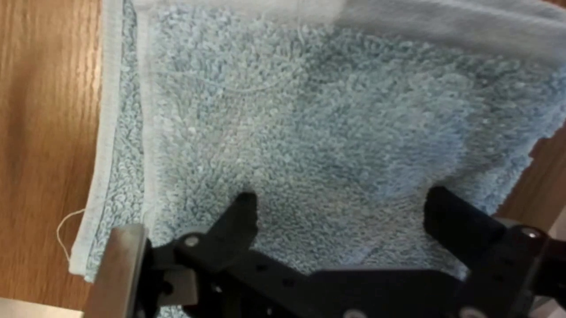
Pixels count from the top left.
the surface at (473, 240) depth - 11.8 cm.
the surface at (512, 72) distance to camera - 13.1 cm.
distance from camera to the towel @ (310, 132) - 13.7 cm.
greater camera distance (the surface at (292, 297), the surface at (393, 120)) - The surface at (393, 120).
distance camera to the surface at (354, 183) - 14.6 cm.
